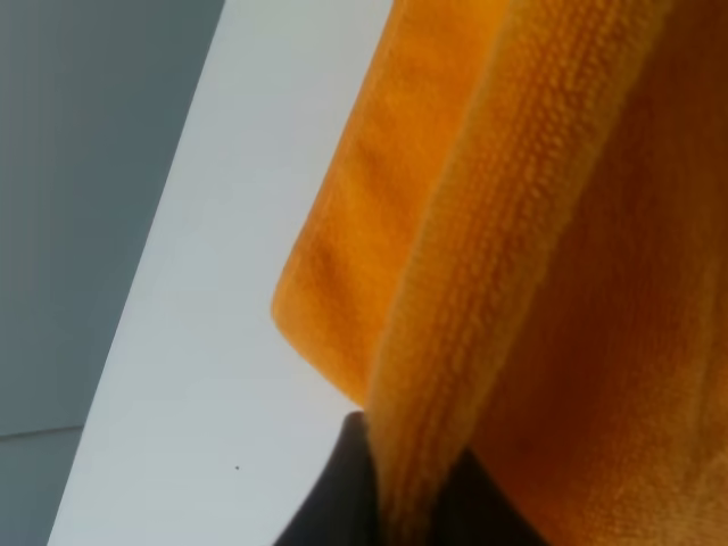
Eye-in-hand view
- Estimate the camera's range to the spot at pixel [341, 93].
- 11.4 inches
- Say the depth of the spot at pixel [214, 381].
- 12.8 inches
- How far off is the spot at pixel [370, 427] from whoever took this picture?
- 3.9 inches
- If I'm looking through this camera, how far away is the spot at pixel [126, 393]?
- 14.2 inches
